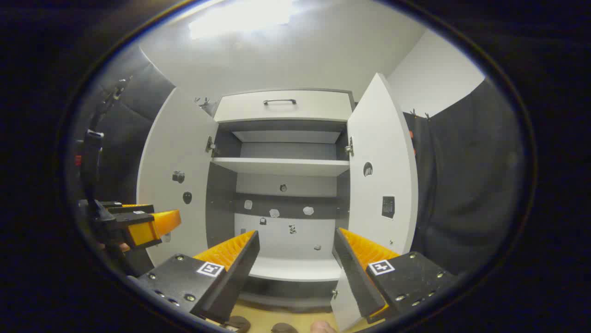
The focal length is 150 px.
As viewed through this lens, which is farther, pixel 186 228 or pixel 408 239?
pixel 186 228

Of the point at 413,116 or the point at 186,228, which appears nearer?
the point at 186,228

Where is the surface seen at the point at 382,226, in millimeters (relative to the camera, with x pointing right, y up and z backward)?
(161, -118, -227)

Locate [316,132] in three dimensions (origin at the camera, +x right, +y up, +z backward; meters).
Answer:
(0.082, 0.171, -0.580)

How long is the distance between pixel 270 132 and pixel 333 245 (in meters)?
0.667

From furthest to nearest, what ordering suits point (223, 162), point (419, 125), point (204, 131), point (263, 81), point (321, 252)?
point (263, 81)
point (419, 125)
point (321, 252)
point (223, 162)
point (204, 131)

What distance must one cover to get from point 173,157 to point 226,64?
164.6cm

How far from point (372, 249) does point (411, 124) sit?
1.143 m

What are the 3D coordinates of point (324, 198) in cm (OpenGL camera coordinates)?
(14.1, -15.8, -71.1)

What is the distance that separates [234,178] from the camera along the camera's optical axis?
0.706 meters

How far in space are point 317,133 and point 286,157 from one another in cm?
21.0

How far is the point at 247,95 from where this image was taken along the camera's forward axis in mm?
504

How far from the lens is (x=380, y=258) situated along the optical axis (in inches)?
3.05

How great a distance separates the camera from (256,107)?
483mm

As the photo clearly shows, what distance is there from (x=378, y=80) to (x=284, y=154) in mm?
559

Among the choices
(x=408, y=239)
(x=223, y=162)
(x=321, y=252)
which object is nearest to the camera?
(x=408, y=239)

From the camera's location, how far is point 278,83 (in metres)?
1.685

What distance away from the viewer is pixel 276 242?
26.37 inches

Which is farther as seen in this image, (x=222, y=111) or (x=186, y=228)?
(x=222, y=111)

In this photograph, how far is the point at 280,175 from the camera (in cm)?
73.4

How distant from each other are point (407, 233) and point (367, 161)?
0.712 feet

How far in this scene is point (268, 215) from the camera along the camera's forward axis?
703mm

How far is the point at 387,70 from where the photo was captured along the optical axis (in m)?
1.288
